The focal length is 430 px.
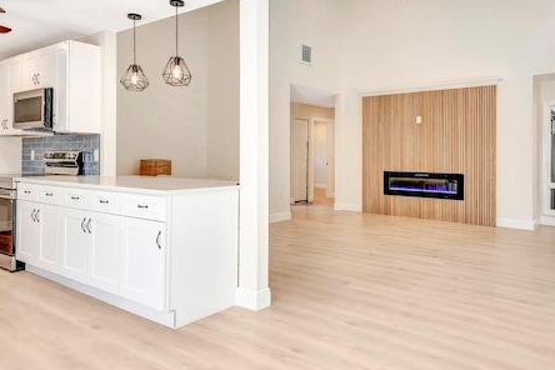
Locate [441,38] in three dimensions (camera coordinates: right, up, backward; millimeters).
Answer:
(2873, 2565, -7220)

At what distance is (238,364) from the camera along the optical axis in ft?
7.96

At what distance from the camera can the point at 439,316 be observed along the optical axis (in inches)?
120

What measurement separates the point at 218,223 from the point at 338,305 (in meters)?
1.11

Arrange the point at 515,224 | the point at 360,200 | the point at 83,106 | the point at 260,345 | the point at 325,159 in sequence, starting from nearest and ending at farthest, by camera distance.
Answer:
the point at 260,345 < the point at 83,106 < the point at 515,224 < the point at 360,200 < the point at 325,159

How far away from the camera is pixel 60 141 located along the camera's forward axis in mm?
5344

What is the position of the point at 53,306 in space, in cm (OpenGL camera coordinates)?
(-167, -90, -341)

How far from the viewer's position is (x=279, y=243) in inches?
222

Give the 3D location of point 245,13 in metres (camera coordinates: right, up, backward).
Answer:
(-0.24, 1.31, -3.25)

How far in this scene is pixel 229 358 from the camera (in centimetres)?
250

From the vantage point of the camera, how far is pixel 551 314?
304cm

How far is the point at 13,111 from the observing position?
5126mm

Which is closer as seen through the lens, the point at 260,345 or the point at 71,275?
the point at 260,345

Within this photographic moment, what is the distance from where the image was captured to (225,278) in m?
3.28

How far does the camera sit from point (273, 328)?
291cm

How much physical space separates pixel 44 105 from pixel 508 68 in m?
6.46

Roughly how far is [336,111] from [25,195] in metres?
6.01

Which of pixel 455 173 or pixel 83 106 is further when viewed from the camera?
pixel 455 173

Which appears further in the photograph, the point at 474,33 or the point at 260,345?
the point at 474,33

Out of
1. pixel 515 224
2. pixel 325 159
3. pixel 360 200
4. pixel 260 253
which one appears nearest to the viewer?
pixel 260 253

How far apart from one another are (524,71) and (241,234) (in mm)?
5540

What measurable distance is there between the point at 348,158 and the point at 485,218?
2898 millimetres

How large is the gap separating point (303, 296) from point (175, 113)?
5.11 m
